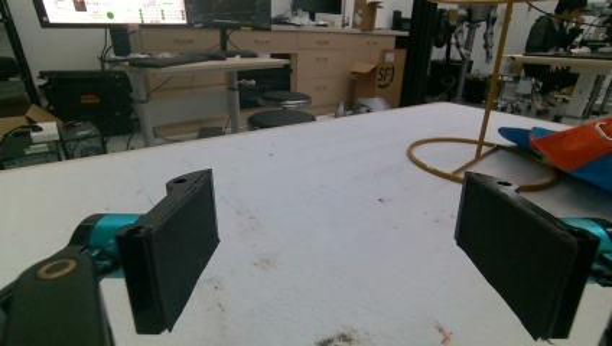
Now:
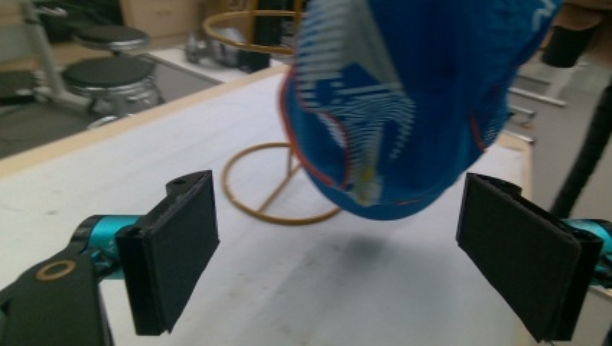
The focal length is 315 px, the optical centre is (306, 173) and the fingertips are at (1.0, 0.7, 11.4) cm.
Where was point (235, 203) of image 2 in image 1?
[427, 169]
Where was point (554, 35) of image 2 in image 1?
out of view
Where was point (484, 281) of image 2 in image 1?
out of view
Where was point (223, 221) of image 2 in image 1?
[415, 178]
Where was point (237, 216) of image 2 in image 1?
[429, 177]
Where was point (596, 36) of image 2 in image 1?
out of view
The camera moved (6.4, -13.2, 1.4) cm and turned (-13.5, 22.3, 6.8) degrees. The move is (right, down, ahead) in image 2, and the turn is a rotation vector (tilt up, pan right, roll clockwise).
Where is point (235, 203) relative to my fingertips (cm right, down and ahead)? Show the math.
Same point in image 1: (427, 169)
Lens distortion: small
Without the rotation = (427, 169) rotated by (13.5, -22.3, -6.8) degrees = (295, 88)
Parallax in y = 88 - 203 = -115 px
Pixels from centre = 88 - 173 = -85 px
Depth = (focal length * move down - pixels from centre * move ahead) / parallax = (315 * (-13.2) - (-85) * 1.4) / (-115) = (-4158 - (-119)) / (-115) = -4039 / (-115) = 35.1 cm
Right of the camera ≈ -7.9 cm
Down from the camera ≈ 3.5 cm
Offset = (right, down, depth) - fingertips = (-7.9, 3.5, 35.1) - (1.0, 0.7, 11.4) = (-8.9, 2.8, 23.7) cm
Is that point where the fingertips would close? no
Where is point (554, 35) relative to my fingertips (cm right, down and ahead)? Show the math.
Same point in image 1: out of view, so can't triangulate
Depth by eye ≈ 22.2 cm
Right of the camera ≈ 17.8 cm
Down from the camera ≈ -9.9 cm
Offset = (right, down, depth) - fingertips = (17.8, -9.9, 22.2) - (1.0, 0.7, 11.4) = (16.8, -10.6, 10.8) cm
Is that point where the fingertips would close? no
